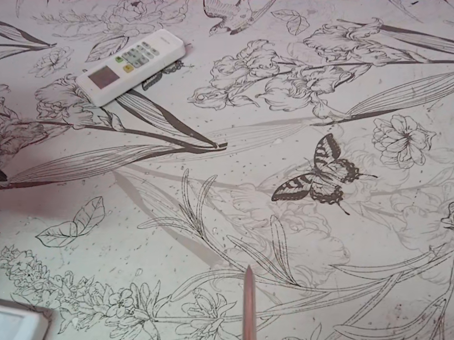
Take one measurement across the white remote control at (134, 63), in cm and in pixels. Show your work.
True size ≈ 12.9 cm
Edges: (86, 93), (178, 37)
Size in pixels = √((178 − 86)² + (93 − 37)²) = 108 px
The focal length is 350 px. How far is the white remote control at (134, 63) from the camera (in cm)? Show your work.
Depth = focal length × true size ÷ size in pixels = 350 × 12.9 ÷ 108 = 41.8 cm
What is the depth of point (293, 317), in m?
0.247
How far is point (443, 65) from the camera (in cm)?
36.8
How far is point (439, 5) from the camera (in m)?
0.426
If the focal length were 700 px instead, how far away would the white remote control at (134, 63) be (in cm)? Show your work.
Depth = focal length × true size ÷ size in pixels = 700 × 12.9 ÷ 108 = 83.6 cm
